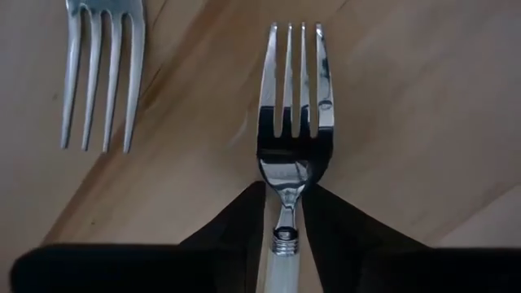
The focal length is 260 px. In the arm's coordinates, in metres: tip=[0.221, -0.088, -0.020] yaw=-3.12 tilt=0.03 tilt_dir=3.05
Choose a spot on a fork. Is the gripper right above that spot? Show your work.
Fork: pixel (294, 158)
Spot straight below the gripper: (286, 195)
Gap right in the image ≈ -0.001 m
Gap up in the image ≈ 0.023 m
Image right, in the arm's axes = (cos(yaw), sin(yaw)) = (cos(-3.12), sin(-3.12)) = (-1.000, -0.022)
Image up, in the arm's axes = (-sin(yaw), cos(yaw)) = (0.022, -1.000)
Move = gap right · image right + gap up · image up = -0.001 · (-1.000, -0.022) + 0.023 · (0.022, -1.000) = (0.002, -0.023) m
New position = tip + move = (0.221, -0.088) + (0.002, -0.023) = (0.223, -0.111) m
Distance to move = √(0.002² + (-0.023)²) = 0.023 m
Lined up (within 0.02 m)? 0.023 ≥ 0.02, so no
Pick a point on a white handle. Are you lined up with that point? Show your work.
White handle: pixel (282, 264)
Spot straight below the gripper: (286, 195)
Gap right in the image ≈ -0.003 m
Gap up in the image ≈ -0.020 m
Image right, in the arm's axes = (cos(yaw), sin(yaw)) = (cos(-3.12), sin(-3.12)) = (-1.000, -0.022)
Image up, in the arm's axes = (-sin(yaw), cos(yaw)) = (0.022, -1.000)
Move = gap right · image right + gap up · image up = -0.003 · (-1.000, -0.022) + (-0.020) · (0.022, -1.000) = (0.003, 0.020) m
New position = tip + move = (0.221, -0.088) + (0.003, 0.020) = (0.224, -0.068) m
Distance to move = √(0.003² + 0.020²) = 0.02022 m
Lined up (within 0.02 m)? 0.02022 ≥ 0.02, so no
